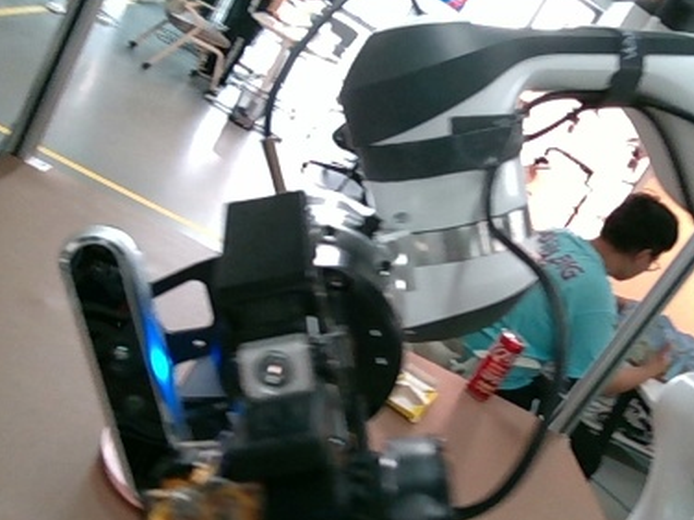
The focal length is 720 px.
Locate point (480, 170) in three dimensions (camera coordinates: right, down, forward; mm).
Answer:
(86, -57, 456)

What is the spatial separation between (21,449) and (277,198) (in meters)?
0.524

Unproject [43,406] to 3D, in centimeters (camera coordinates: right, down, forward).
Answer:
(-32.9, 16.1, 82.1)

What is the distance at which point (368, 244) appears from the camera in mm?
398

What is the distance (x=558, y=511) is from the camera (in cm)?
120.8

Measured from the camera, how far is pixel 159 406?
36.1cm

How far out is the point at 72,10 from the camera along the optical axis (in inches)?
49.14

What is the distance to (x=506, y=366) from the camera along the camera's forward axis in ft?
4.884

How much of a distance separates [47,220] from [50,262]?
13.3 cm

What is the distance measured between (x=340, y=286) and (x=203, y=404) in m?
0.115

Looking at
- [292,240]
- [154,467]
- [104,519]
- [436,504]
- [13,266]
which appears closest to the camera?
[436,504]

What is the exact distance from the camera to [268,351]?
0.304 metres

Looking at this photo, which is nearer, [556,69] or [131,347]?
[131,347]

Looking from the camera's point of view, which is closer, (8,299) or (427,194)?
(427,194)

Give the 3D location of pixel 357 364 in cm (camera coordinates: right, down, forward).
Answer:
(0.6, 5.4, 36.9)

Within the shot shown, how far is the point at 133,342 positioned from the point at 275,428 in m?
0.120

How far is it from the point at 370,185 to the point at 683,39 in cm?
26.4

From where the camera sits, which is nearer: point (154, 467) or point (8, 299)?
point (154, 467)

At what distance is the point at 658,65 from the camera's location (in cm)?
50.0

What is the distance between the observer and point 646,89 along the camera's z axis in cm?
50.5

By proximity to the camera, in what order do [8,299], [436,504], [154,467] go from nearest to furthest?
[436,504] → [154,467] → [8,299]

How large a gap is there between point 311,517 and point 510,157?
28.5 centimetres

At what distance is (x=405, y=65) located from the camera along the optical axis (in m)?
0.452
